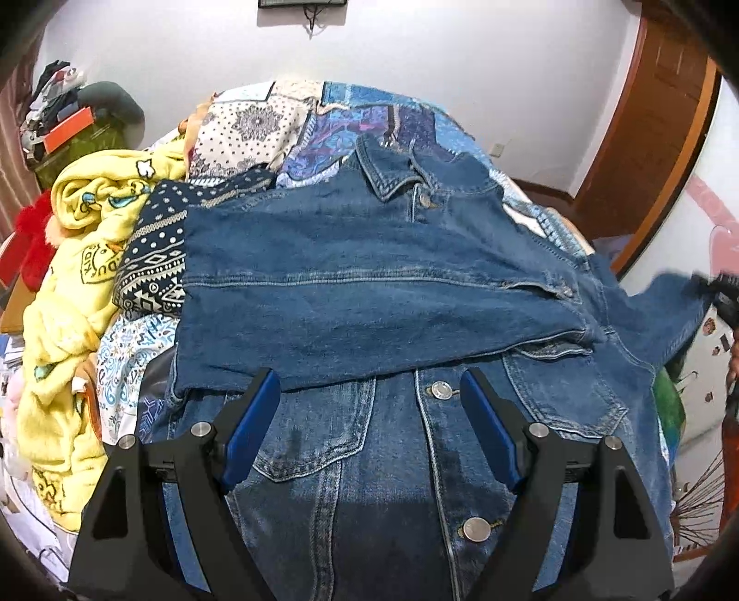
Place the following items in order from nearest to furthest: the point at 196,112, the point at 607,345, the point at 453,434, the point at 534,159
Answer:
the point at 453,434
the point at 607,345
the point at 196,112
the point at 534,159

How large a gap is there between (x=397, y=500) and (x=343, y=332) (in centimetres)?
12.9

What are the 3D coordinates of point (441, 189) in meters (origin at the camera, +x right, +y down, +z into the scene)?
(0.082, -0.125, 0.301)

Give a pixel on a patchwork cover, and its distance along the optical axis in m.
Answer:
(287, 125), 0.488 m

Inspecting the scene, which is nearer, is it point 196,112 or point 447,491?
point 447,491

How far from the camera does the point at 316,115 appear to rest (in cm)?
52.9

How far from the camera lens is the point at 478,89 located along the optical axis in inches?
46.85

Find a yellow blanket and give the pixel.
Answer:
[74,259]

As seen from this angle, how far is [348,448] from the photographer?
0.155 metres

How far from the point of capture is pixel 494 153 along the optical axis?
5.110 feet

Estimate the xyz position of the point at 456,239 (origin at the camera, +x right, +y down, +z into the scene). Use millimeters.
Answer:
(92, -62, 285)

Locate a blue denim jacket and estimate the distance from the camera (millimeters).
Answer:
[370, 296], 239 millimeters

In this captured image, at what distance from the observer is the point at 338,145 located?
0.455 metres

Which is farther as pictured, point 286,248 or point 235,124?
point 235,124

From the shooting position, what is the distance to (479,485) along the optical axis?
0.127 m

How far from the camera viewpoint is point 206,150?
0.418 m

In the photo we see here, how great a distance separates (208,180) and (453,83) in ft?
4.652

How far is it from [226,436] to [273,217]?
25.0cm

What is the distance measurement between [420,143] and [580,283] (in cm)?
40.8

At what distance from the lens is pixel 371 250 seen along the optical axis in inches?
10.46
